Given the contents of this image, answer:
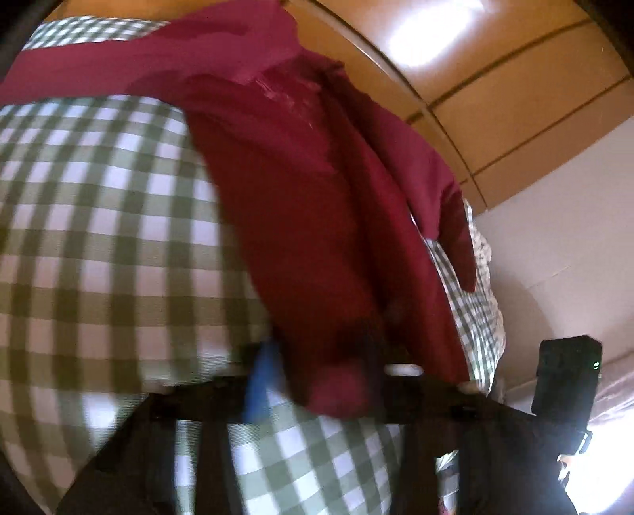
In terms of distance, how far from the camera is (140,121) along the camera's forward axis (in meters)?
0.111

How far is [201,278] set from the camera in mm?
110

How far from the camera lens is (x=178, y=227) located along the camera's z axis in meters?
0.111

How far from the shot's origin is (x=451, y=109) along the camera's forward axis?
0.433 meters

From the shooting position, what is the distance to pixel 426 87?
379 mm

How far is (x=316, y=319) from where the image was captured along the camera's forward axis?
0.118 m

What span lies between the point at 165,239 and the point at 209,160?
0.066m

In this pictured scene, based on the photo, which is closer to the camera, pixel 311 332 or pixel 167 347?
pixel 167 347

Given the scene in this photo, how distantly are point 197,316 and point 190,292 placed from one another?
0.47 inches

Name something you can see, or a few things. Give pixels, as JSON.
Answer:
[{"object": "green-and-white checked cloth", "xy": [99, 237]}, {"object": "red garment", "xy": [317, 221]}]

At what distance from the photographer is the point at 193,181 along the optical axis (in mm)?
128

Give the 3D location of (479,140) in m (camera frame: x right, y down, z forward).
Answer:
(0.487, -0.371, 0.529)

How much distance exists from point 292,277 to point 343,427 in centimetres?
9.6

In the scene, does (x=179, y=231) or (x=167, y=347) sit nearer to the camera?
(x=167, y=347)

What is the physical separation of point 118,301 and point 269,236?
88 millimetres

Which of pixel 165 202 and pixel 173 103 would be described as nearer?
pixel 165 202

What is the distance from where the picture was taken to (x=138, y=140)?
0.351 feet

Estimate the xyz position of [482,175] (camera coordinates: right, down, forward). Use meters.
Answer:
(0.605, -0.327, 0.690)
